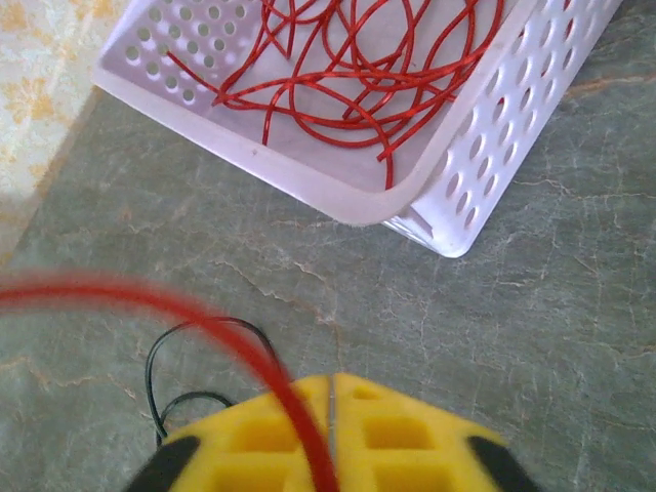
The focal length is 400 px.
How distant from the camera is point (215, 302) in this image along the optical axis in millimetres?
246

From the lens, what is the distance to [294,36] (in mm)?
283

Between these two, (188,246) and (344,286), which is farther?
(188,246)

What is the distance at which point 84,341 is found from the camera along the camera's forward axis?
1.009 ft

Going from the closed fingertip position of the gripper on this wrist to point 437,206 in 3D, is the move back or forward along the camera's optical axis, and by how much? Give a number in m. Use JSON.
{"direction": "forward", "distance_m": 0.033}

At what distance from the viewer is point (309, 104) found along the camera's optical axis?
25.1cm

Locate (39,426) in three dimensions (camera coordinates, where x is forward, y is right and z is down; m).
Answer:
(0.303, -0.224, 0.141)

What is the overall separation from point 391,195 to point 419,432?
5.9 centimetres

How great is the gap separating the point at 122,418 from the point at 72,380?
2.94 inches

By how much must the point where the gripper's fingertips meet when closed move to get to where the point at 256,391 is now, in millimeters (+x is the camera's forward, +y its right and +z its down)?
(117, -40, 43)

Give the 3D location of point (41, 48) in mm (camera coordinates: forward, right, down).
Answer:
(455, -333, -222)

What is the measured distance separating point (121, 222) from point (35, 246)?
0.149 meters

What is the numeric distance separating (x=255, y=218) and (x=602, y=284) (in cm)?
18.3

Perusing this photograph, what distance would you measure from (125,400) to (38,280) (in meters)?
0.198

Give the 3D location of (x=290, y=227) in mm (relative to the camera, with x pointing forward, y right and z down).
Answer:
(234, -24, -9)

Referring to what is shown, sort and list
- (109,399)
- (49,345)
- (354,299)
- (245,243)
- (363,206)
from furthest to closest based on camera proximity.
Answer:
(49,345)
(109,399)
(245,243)
(354,299)
(363,206)

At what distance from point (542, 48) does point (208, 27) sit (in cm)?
23.9

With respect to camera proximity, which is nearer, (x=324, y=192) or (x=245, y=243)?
(x=324, y=192)

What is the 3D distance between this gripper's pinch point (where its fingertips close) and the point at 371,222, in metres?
0.044

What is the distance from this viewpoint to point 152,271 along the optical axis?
29.0 cm

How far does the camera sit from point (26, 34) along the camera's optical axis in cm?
44.2

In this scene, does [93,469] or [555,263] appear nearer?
[555,263]

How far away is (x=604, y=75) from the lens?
169 millimetres

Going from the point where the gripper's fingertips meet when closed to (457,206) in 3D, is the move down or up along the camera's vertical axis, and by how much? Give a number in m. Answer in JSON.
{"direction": "up", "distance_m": 0.048}

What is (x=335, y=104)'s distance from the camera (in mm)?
240

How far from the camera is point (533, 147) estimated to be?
17.5 cm

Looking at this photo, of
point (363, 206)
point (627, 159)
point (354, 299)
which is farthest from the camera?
point (354, 299)
